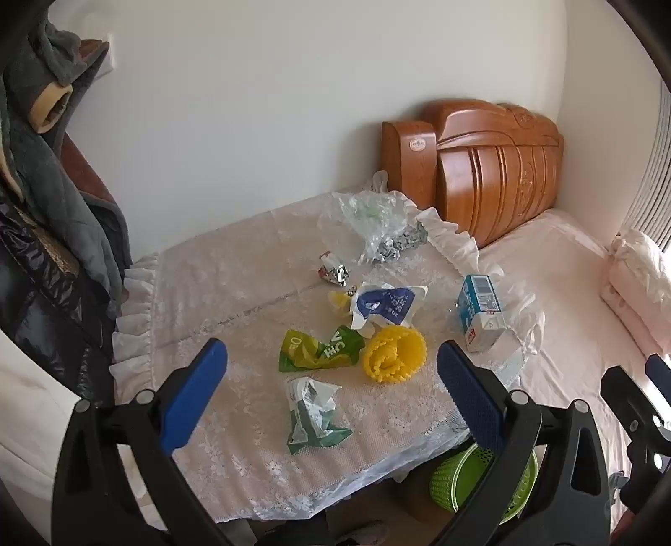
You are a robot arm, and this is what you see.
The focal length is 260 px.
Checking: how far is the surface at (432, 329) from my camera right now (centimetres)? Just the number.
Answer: 38.0
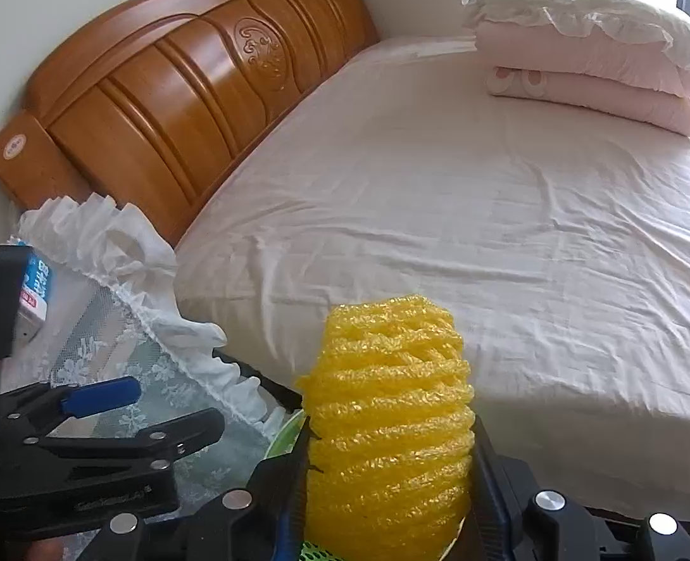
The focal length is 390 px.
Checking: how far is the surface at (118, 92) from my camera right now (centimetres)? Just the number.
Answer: 70.7
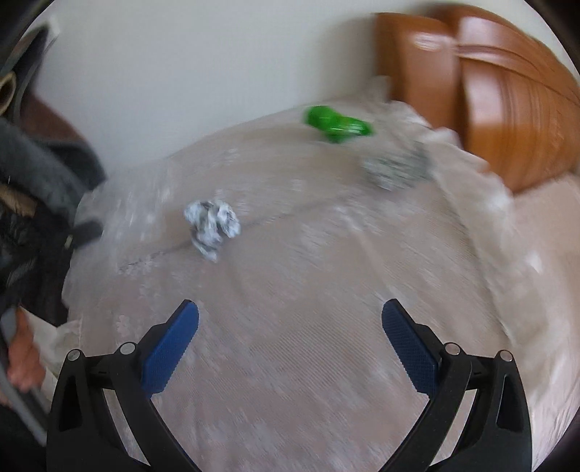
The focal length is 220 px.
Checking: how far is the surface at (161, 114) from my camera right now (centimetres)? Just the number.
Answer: 37.5
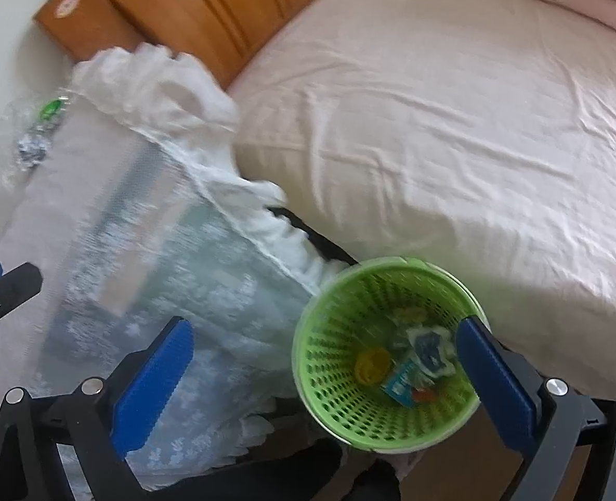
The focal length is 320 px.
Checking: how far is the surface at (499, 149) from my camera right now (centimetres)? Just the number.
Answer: 45.9
